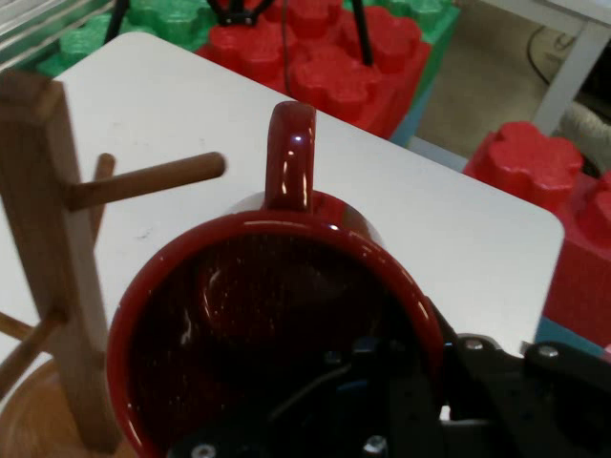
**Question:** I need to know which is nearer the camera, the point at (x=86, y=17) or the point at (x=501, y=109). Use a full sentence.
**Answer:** Comparing how far the point at (x=86, y=17) and the point at (x=501, y=109) are from the camera, the nearer is the point at (x=86, y=17).

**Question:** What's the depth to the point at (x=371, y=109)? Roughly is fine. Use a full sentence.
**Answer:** The distance between the lens and the point at (x=371, y=109) is 861 millimeters.

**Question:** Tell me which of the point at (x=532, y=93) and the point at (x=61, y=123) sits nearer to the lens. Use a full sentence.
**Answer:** When the point at (x=532, y=93) and the point at (x=61, y=123) are compared by distance to the camera, the closer is the point at (x=61, y=123).

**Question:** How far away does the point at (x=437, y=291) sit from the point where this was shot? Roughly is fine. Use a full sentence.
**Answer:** The point at (x=437, y=291) sits 561 millimeters from the camera.

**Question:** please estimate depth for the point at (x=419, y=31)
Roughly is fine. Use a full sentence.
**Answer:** Looking through the camera, the point at (x=419, y=31) is about 958 millimeters away.

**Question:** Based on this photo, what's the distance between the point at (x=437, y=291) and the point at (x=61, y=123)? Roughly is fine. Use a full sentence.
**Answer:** Taking depth into account, the point at (x=437, y=291) and the point at (x=61, y=123) are 426 millimeters apart.

